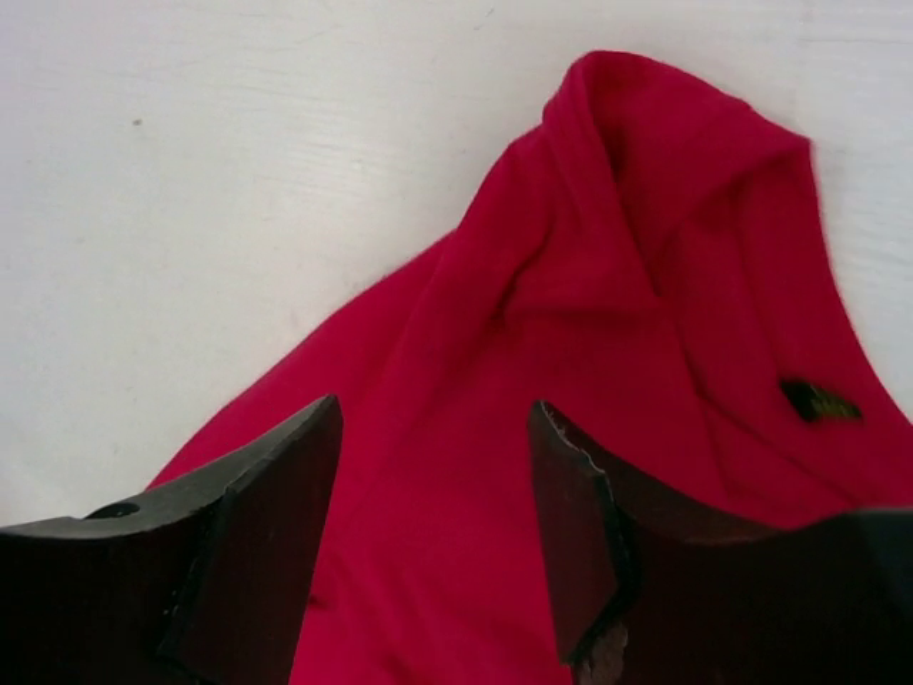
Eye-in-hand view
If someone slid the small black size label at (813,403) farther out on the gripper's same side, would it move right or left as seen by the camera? Right
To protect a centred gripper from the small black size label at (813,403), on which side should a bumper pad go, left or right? Right
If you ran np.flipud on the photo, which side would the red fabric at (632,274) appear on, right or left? Right
